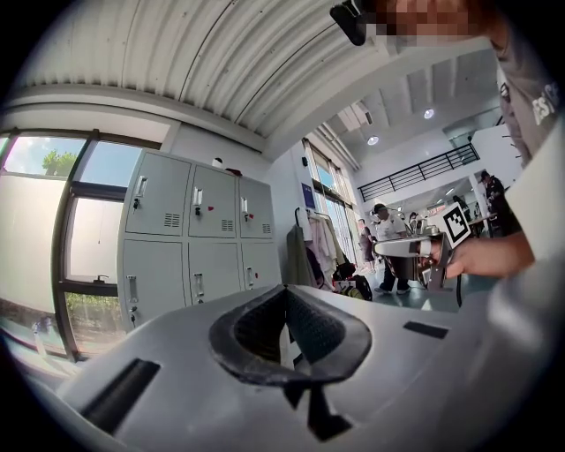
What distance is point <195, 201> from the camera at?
about 24.3 in
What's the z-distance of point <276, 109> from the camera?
about 52.2 in
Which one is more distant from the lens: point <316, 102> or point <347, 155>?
point <347, 155>
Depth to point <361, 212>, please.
about 205.0 in
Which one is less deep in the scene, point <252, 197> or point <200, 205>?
point <200, 205>
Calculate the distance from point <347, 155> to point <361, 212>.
about 98.8 in
